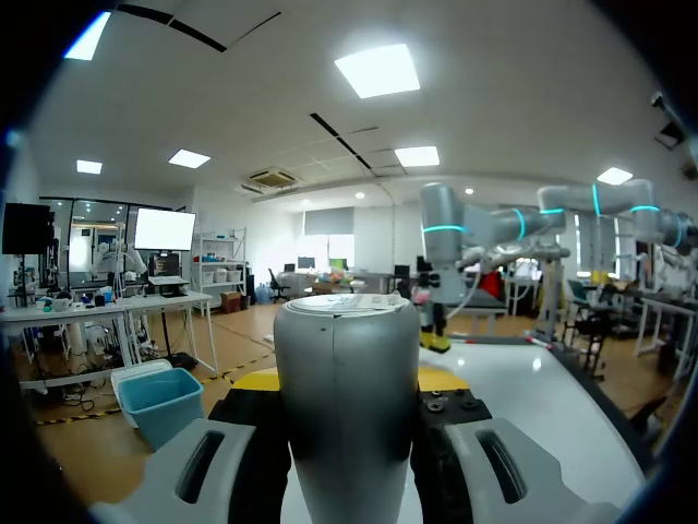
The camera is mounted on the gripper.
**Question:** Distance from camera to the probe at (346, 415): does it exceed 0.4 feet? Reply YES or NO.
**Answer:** NO

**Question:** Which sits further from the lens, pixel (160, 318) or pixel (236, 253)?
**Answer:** Pixel (236, 253)

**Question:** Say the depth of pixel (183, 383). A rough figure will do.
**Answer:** 4 feet

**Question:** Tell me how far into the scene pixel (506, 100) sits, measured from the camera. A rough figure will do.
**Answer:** 5 feet

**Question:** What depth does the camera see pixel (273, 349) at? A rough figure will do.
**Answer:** 8 feet

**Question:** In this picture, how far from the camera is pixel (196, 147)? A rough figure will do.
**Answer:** 8 feet

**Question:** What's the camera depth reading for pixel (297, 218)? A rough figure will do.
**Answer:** 20 feet

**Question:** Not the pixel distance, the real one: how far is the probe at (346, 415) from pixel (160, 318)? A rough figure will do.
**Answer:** 14 feet

